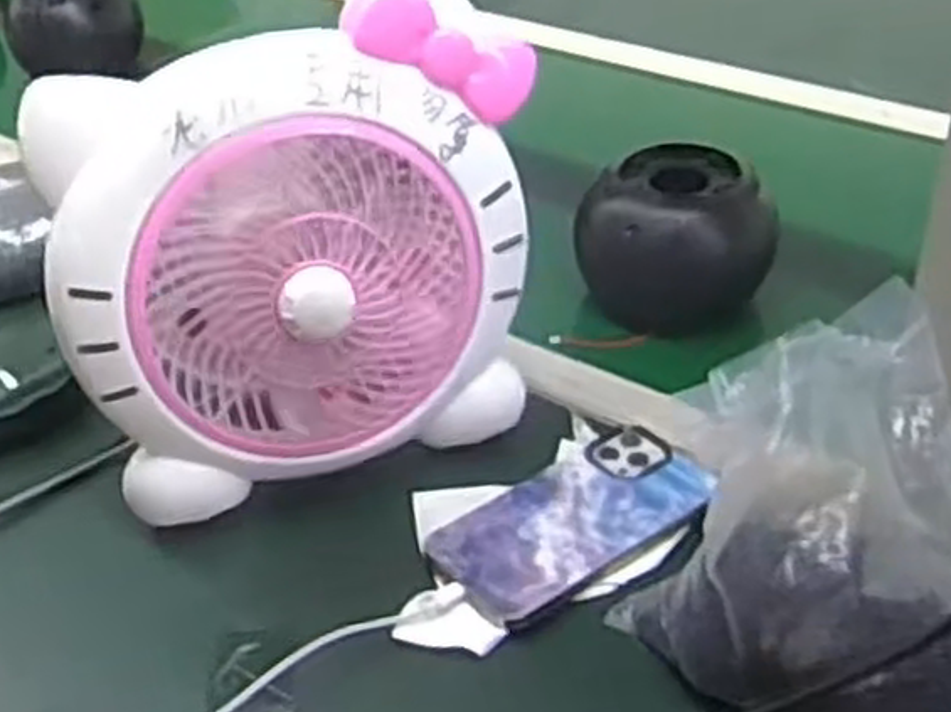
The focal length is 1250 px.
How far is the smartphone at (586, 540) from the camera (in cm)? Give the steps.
Edge pixels: (462, 595), (691, 459)
Actual size parallel to the image plane ≈ 14.7 cm
Size in the image = sqrt((691 - 462)^2 + (595 - 459)^2) = 266 px
Distance = focal length * actual size / size in the image = 1250 * 14.7 / 266 = 69.1 cm
